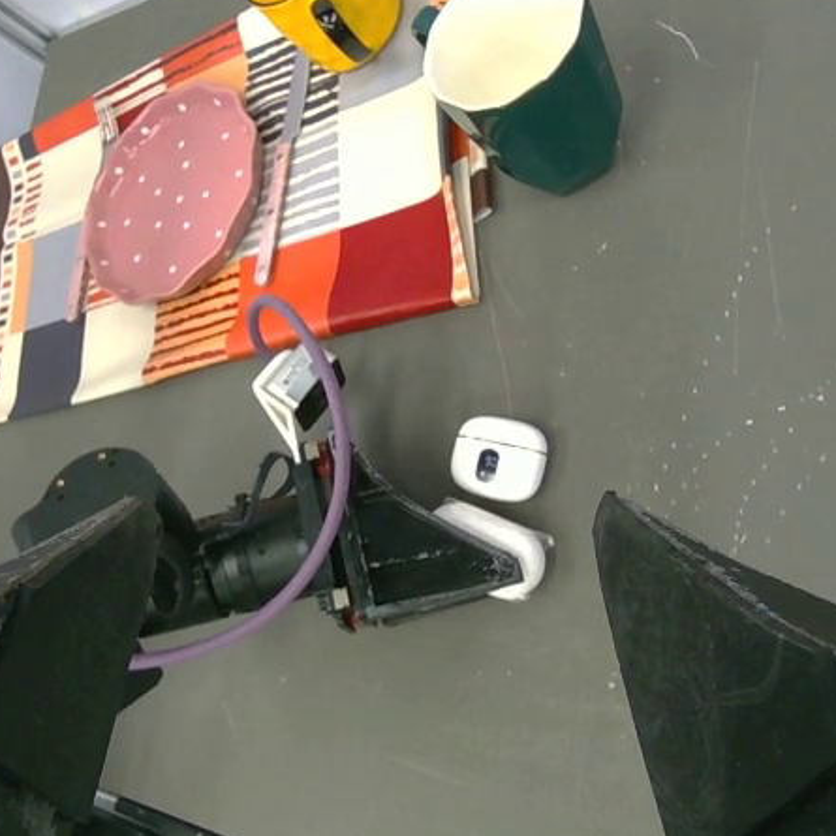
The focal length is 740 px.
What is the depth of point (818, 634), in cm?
8.2
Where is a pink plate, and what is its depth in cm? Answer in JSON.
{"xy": [171, 205], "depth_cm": 61.6}
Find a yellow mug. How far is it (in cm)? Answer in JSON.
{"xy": [333, 4], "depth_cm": 47.4}
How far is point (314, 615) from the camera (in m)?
0.469
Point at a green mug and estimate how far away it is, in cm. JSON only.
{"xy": [500, 64], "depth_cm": 39.1}
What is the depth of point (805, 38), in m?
0.392
